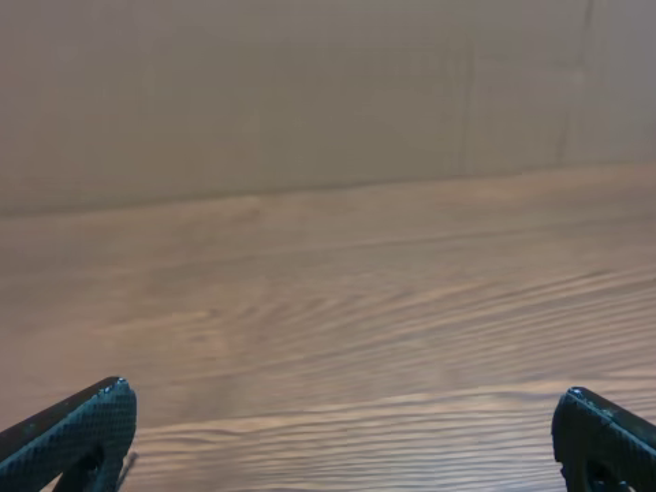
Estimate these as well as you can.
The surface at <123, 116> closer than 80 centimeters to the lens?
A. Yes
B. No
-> A.
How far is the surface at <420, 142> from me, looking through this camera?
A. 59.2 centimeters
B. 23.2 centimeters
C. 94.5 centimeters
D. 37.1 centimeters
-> A.
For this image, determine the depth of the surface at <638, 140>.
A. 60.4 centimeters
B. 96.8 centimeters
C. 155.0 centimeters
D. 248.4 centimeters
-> A.
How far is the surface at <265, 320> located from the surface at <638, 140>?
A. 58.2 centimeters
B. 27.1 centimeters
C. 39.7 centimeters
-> A.
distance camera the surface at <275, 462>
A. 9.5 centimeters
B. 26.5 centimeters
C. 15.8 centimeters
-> B.
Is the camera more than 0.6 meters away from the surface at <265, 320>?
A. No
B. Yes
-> A.
